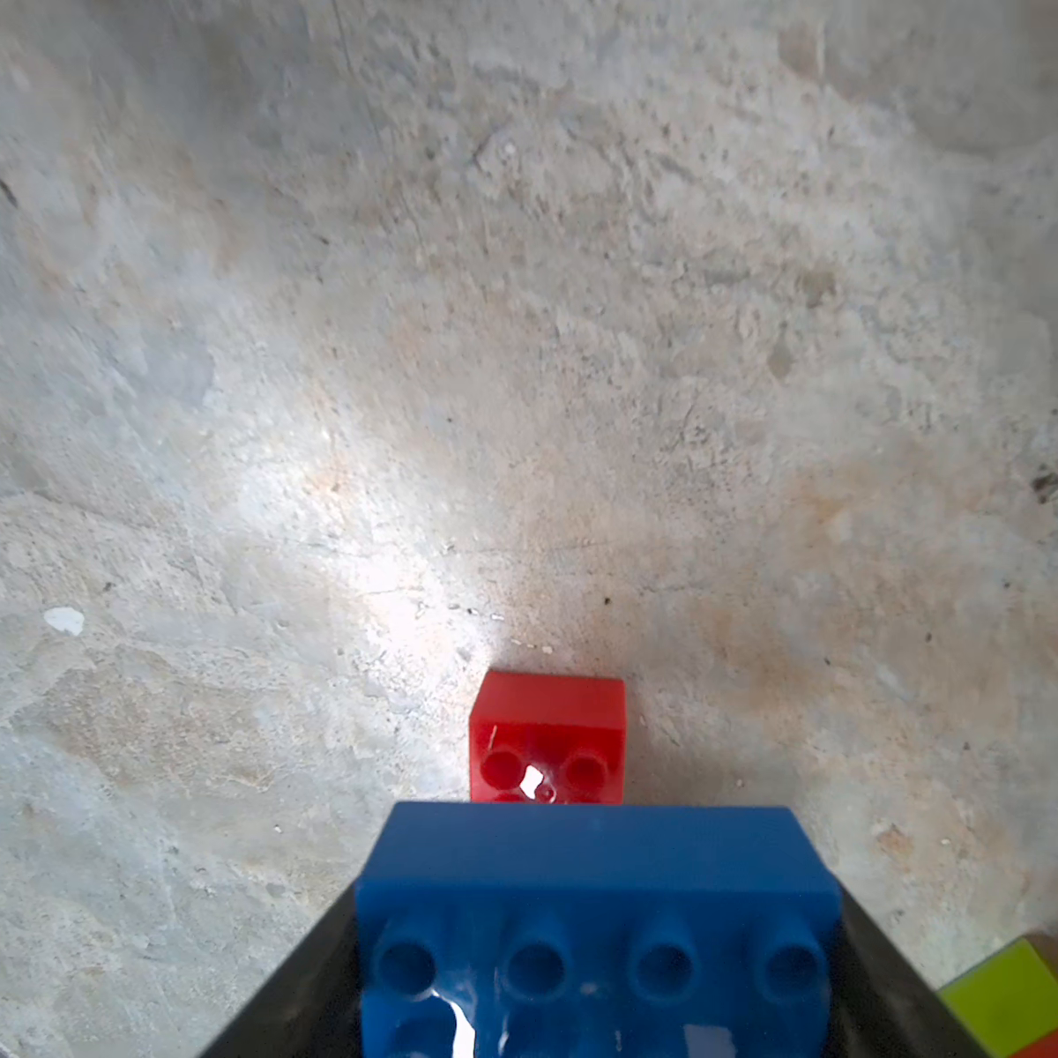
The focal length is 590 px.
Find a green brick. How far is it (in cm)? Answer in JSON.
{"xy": [1009, 1001], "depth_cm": 14.4}
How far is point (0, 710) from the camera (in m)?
0.15
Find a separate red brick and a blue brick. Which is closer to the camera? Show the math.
Separate red brick: at (546, 721), depth ~ 11.8 cm
Blue brick: at (604, 931), depth ~ 6.9 cm
Comparison: 6.9 < 11.8
Closer: blue brick
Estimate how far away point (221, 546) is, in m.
0.14
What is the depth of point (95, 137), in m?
0.12
